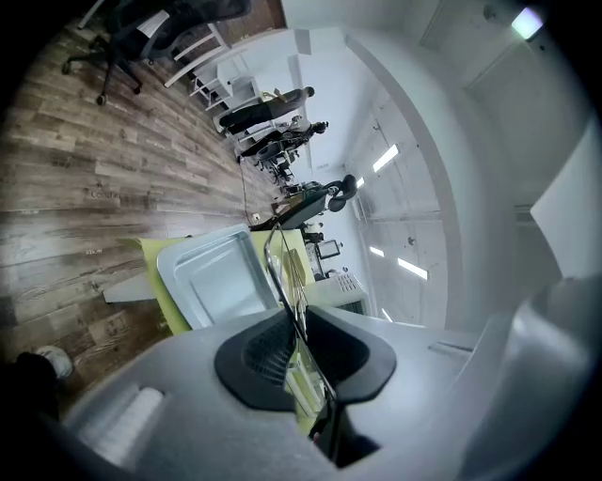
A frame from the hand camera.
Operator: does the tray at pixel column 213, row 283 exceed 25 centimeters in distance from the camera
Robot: no
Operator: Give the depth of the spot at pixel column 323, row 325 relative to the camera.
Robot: approximately 7.9 centimeters
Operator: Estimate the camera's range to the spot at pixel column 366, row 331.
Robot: approximately 6.1 centimeters
